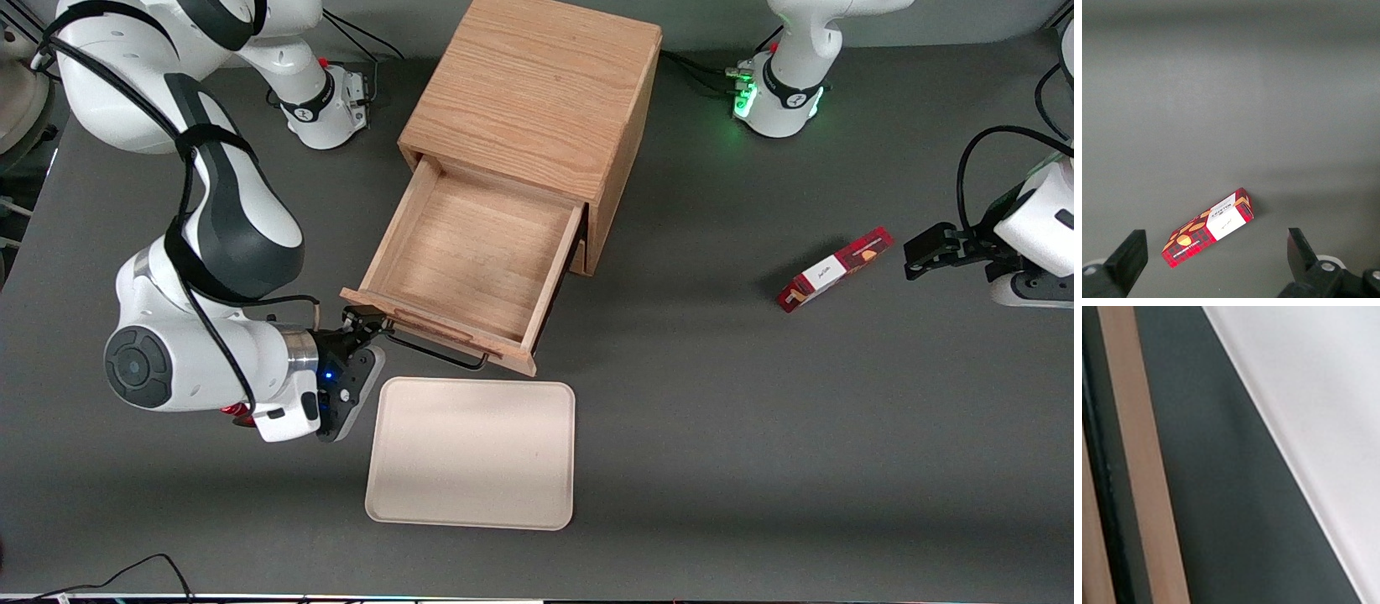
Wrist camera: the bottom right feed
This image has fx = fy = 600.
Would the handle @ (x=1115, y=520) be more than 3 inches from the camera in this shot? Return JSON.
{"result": true}

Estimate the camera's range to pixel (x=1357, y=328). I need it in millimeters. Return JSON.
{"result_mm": 418}

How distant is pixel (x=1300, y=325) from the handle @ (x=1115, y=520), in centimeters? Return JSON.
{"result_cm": 28.9}

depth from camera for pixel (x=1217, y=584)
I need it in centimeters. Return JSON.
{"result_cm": 45.4}

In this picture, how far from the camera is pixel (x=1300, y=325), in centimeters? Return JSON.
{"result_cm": 43.3}

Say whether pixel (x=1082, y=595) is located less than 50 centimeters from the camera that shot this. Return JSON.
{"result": true}

